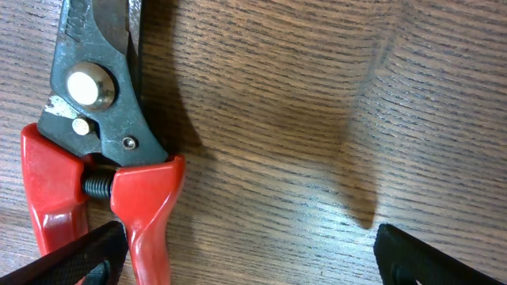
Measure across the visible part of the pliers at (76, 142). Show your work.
Physical span ≈ 4.3 cm
Edge pixels: (21, 142), (158, 142)
Apparent span = 158 - 21 = 137 px
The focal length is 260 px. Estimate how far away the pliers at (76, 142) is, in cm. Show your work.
Depth = focal length * physical span / apparent span = 260 * 4.3 / 137 = 8.2 cm
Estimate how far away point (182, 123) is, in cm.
8.9
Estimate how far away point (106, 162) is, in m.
0.09
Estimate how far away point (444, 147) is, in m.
0.09
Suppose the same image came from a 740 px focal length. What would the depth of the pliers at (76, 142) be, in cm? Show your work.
Depth = focal length * physical span / apparent span = 740 * 4.3 / 137 = 23.2 cm
